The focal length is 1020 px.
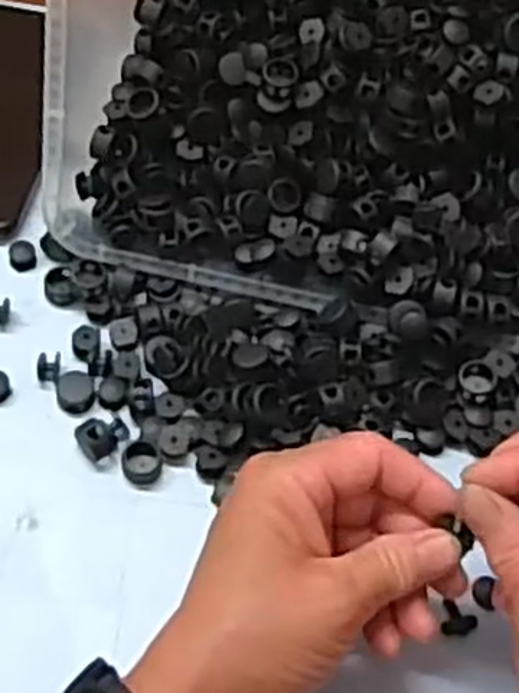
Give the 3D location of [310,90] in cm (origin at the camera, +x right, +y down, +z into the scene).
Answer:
(2.5, -12.2, 48.0)

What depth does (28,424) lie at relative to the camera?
1.477 feet

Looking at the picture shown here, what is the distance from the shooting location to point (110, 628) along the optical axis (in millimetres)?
411

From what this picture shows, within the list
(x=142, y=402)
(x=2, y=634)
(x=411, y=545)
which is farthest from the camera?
(x=142, y=402)

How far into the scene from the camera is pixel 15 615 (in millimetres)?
405

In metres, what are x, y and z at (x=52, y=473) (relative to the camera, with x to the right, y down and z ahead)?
(-0.088, 0.054, 0.439)

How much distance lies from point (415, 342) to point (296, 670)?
0.171 meters

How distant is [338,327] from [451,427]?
0.066 metres

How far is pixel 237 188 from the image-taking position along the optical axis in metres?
0.481

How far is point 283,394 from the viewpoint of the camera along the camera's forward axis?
1.469 feet

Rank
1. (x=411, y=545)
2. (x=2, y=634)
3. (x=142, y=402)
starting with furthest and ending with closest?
1. (x=142, y=402)
2. (x=2, y=634)
3. (x=411, y=545)

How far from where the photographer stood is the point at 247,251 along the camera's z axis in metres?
0.474

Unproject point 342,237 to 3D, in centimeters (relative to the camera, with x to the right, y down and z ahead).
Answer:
(3.9, -5.1, 47.7)

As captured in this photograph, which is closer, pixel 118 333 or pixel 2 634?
pixel 2 634

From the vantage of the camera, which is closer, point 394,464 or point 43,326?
point 394,464

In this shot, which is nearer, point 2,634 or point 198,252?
point 2,634

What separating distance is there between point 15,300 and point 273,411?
5.47 inches

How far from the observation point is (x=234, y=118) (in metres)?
0.491

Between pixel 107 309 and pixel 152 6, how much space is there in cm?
14.8

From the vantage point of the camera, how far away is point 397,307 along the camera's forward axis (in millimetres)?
466

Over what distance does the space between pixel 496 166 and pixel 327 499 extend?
20.8 cm

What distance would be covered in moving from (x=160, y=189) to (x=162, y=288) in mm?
47

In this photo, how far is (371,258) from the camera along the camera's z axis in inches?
18.23
